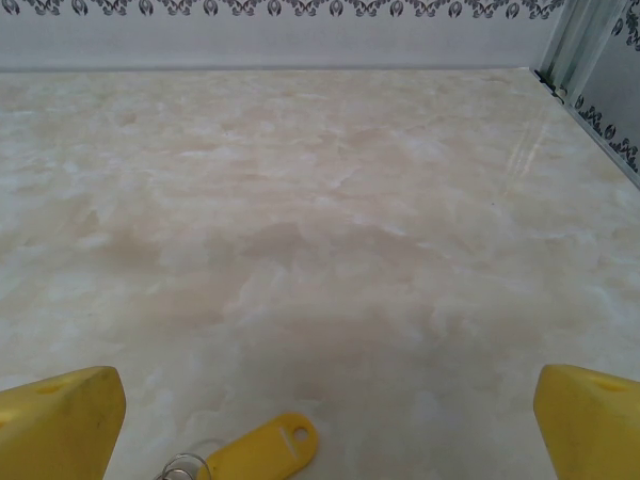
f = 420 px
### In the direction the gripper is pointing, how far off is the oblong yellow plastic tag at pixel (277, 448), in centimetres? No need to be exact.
4 centimetres

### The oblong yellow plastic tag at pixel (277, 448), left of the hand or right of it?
left

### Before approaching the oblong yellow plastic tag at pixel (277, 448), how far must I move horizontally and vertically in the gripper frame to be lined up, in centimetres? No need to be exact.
2 centimetres left / 8 centimetres down

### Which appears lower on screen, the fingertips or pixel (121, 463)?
pixel (121, 463)

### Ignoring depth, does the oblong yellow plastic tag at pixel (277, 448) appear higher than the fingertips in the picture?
no

